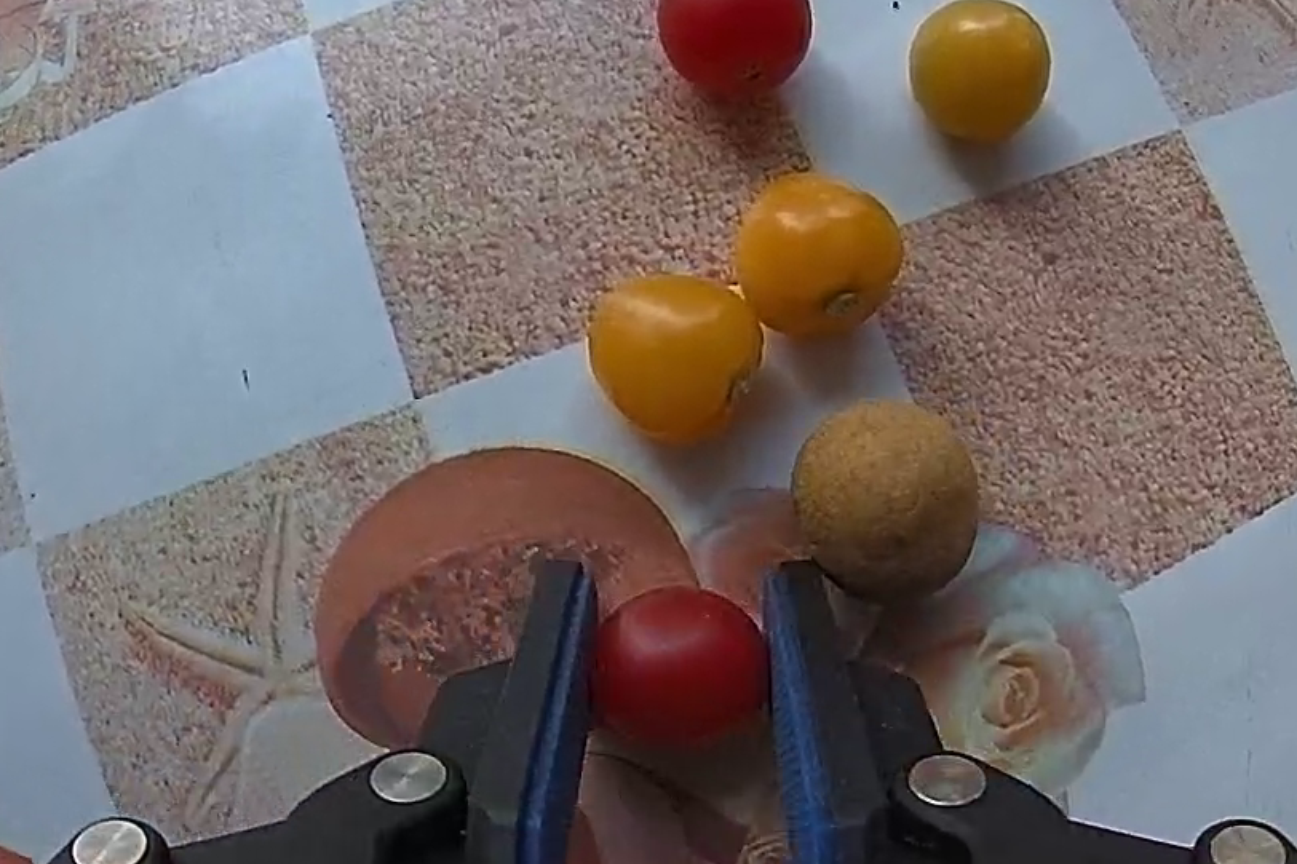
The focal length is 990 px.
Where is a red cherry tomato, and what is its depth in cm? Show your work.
Pixel: (729, 13)
Edge pixels: (657, 18), (812, 18)
Span in the image = 812 - 657 = 155 px
Actual span ≈ 2.2 cm
Distance from the camera = focal length · actual span / span in the image = 990 · 2.2 / 155 = 14.1 cm
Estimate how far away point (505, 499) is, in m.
0.132
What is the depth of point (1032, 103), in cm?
13.6
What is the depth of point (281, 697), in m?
0.123
